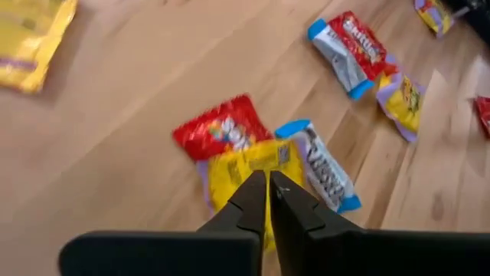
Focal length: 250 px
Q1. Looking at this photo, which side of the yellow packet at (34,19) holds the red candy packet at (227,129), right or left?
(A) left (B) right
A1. (B) right

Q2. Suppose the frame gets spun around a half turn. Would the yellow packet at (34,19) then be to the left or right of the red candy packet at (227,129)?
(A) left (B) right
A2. (B) right

